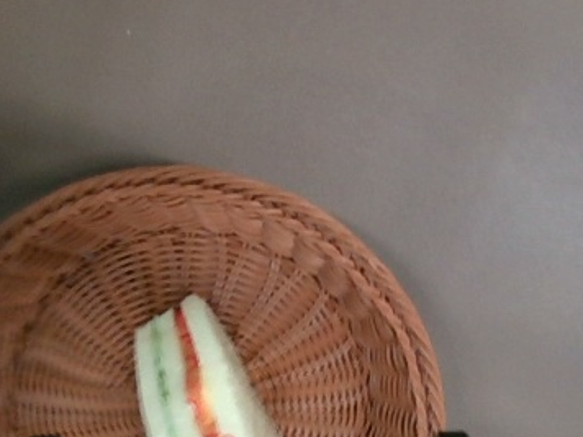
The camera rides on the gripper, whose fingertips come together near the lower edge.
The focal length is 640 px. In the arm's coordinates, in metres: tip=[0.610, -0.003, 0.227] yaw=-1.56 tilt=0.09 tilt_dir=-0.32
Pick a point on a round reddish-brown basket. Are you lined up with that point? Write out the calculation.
Round reddish-brown basket: pixel (23, 354)
Going straight down, the gripper lands at: (302, 292)
Gap right in the picture ≈ -0.167 m
Gap up in the picture ≈ -0.035 m
Picture right, in the arm's axes = (cos(yaw), sin(yaw)) = (cos(-1.56), sin(-1.56)) = (0.011, -1.000)
Picture up, in the arm's axes = (-sin(yaw), cos(yaw)) = (1.000, 0.011)
Move = gap right × picture right + gap up × picture up = -0.167 × (0.011, -1.000) + (-0.035) × (1.000, 0.011) = (-0.037, 0.167) m
New position = tip + move = (0.610, -0.003) + (-0.037, 0.167) = (0.573, 0.164) m
Length of the move = √((-0.037)² + 0.167²) = 0.171 m
Lined up (within 0.02 m)? 0.171 ≥ 0.02, so no
